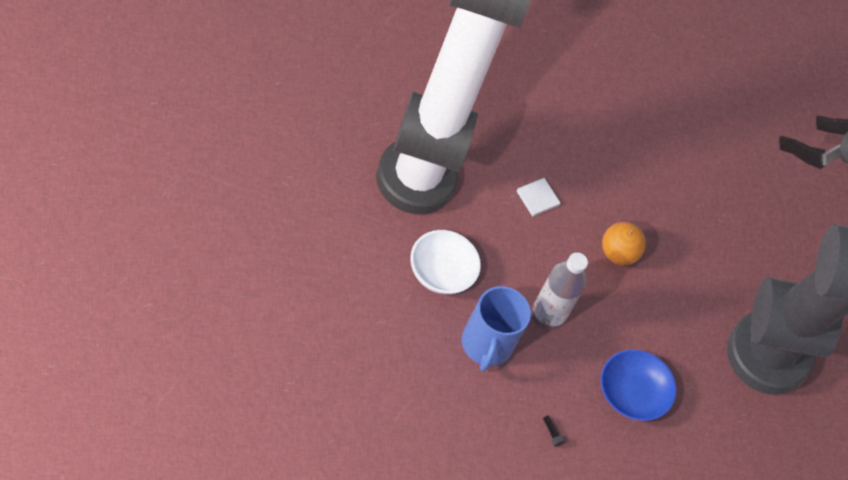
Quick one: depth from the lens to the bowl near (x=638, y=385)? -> 4.17 m
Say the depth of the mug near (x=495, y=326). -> 4.17 m
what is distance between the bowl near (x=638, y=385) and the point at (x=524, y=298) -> 0.25 m
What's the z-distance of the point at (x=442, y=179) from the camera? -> 4.24 m
